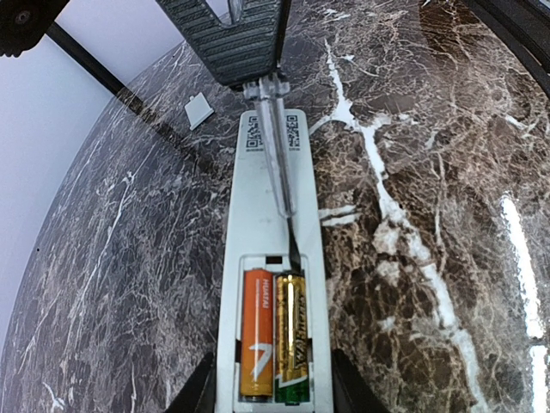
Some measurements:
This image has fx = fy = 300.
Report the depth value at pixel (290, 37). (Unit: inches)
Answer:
9.9
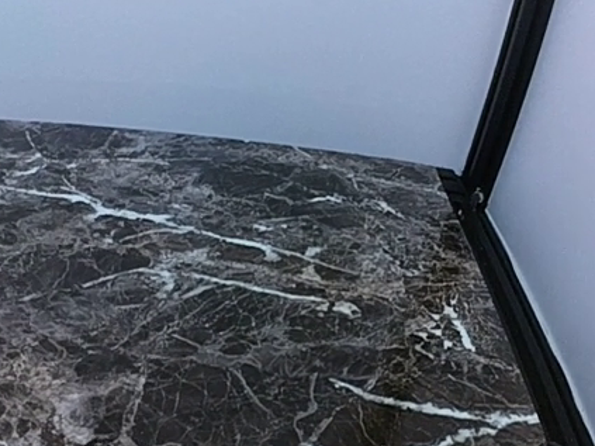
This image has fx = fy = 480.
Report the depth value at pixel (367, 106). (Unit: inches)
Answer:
18.9
